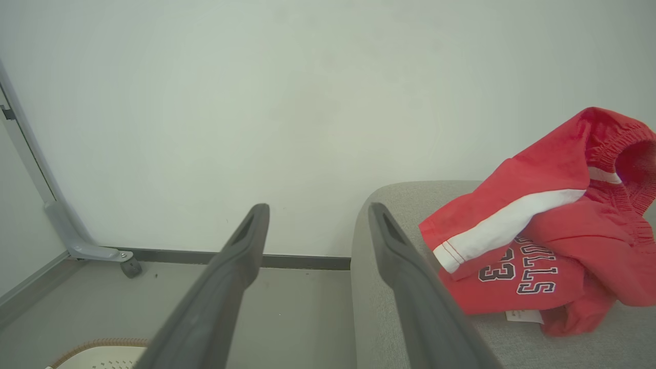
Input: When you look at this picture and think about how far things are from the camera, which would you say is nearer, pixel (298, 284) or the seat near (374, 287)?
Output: seat near (374, 287)
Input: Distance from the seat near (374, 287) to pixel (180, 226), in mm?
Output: 628
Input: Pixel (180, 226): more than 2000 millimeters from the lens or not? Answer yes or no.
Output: no
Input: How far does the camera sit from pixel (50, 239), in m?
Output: 0.686
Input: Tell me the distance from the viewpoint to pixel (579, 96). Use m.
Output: 0.483
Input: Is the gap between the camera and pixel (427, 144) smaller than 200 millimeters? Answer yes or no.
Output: no
